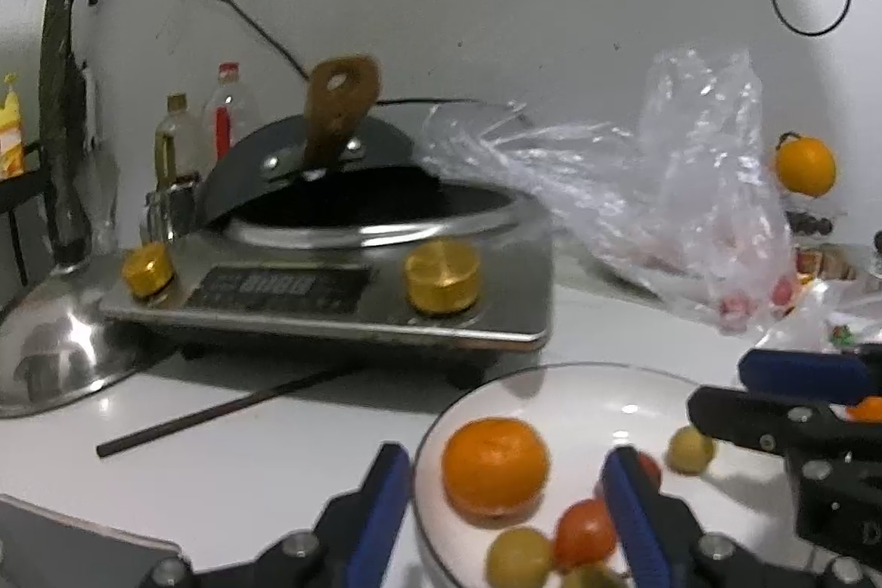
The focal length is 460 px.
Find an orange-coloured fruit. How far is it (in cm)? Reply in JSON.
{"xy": [495, 461], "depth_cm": 17.0}
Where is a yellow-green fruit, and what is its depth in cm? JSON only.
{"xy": [520, 553], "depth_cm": 14.8}
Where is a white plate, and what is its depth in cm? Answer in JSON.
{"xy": [588, 410], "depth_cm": 25.2}
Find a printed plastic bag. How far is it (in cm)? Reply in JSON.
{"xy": [676, 205], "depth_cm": 38.2}
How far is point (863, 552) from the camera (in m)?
0.064
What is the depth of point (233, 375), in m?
0.291
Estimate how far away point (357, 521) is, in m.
0.086
